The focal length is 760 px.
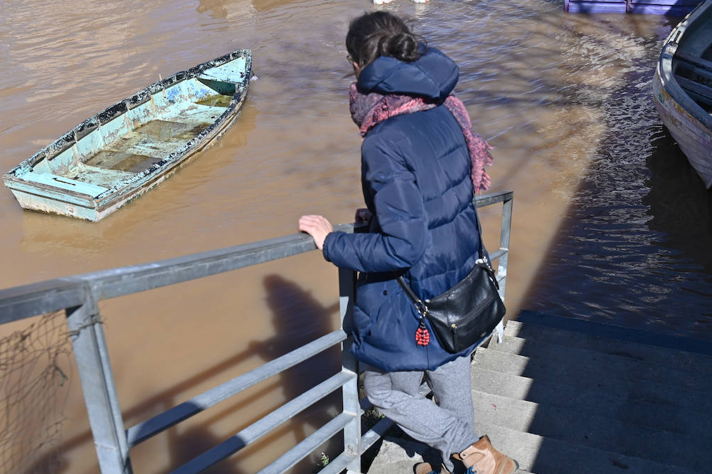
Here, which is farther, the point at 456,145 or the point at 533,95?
the point at 533,95

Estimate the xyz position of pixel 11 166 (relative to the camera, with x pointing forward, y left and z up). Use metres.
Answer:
(10.12, 4.64, 0.95)

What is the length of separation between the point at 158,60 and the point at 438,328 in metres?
12.3

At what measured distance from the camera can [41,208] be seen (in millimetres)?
8583

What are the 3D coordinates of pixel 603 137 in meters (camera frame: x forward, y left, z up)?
(9.57, -3.10, 1.25)

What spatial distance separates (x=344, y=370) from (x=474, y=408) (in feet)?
2.96

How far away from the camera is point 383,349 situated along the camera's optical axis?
8.47 feet

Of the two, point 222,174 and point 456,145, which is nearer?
point 456,145

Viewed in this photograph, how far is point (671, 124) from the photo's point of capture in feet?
26.4

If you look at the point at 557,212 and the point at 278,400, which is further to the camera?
the point at 557,212

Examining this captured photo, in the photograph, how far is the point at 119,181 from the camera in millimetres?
8913

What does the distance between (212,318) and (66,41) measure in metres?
10.2

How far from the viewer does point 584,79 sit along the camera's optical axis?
11.4m

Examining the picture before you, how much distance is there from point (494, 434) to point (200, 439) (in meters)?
2.76

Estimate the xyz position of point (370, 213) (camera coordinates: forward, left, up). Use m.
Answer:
(2.61, -0.05, 0.08)

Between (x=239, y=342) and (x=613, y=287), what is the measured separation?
10.8 feet

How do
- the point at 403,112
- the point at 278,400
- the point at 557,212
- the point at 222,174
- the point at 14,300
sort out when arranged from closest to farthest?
the point at 14,300, the point at 403,112, the point at 278,400, the point at 557,212, the point at 222,174

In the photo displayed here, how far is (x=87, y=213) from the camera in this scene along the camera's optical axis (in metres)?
8.39

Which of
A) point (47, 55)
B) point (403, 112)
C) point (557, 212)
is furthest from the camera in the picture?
point (47, 55)

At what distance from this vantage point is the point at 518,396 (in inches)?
147

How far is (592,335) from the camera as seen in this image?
4.67 m

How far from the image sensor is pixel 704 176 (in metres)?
7.76

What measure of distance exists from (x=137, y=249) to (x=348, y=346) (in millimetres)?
5911
